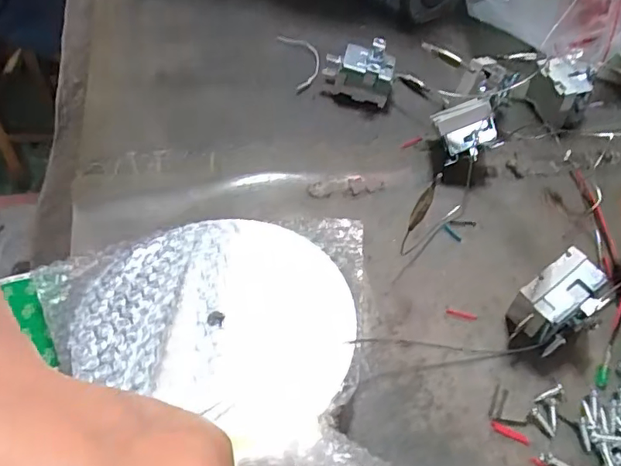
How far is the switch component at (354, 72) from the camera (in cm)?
35.7
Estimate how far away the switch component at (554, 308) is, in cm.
25.3
